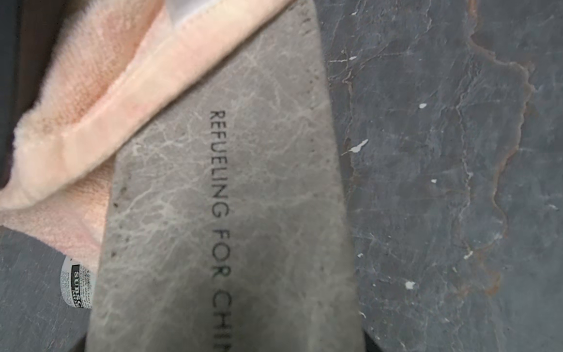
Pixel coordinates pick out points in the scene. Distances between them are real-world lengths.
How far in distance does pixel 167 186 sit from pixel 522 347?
0.224 m

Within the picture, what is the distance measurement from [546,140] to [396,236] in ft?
0.353

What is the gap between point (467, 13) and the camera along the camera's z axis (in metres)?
0.283

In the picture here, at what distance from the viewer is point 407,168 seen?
0.267 metres

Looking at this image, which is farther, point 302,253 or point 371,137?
point 371,137

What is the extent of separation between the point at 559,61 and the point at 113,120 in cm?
28.9

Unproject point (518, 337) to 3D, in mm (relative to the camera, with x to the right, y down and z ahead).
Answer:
(131, 85, 217)

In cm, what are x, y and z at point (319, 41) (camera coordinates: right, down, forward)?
(1.2, -4.3, 11.3)

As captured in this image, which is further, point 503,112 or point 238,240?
point 503,112

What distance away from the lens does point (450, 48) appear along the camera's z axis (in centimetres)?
28.0

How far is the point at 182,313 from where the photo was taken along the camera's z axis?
0.079 m

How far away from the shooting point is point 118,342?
75mm

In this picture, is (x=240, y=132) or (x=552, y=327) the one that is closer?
(x=240, y=132)

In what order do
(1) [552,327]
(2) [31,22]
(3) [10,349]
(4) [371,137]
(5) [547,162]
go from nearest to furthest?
1. (2) [31,22]
2. (1) [552,327]
3. (5) [547,162]
4. (4) [371,137]
5. (3) [10,349]

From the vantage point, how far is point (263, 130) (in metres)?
0.100

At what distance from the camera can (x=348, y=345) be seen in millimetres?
82

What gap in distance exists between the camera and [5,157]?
0.086m

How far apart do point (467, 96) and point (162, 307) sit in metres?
0.263

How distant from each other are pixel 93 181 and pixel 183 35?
0.173 ft

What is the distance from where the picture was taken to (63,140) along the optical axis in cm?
8.5

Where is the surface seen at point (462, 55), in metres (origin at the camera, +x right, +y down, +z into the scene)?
(0.137, -0.089, 0.275)

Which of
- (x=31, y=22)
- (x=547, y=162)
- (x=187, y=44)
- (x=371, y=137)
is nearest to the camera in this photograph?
(x=31, y=22)

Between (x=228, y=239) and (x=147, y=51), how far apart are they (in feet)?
0.181
